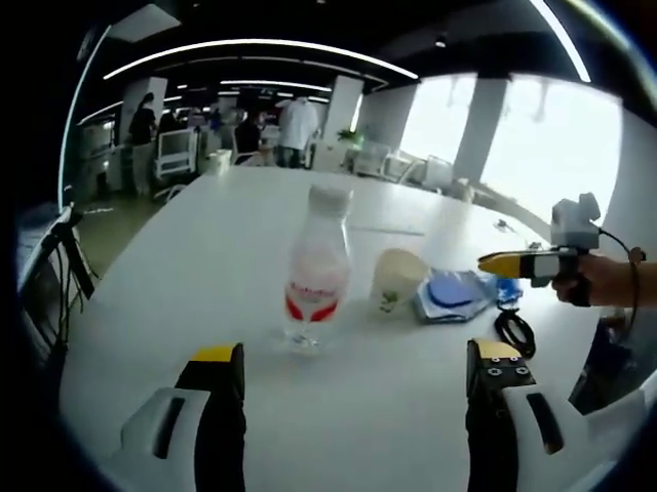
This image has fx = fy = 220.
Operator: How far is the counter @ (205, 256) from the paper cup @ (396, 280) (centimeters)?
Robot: 31
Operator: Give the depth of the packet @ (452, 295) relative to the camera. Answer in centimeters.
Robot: 35
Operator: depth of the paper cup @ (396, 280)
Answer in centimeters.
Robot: 25
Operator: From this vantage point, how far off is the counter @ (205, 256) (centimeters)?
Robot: 31
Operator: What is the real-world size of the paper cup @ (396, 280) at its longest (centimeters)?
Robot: 9
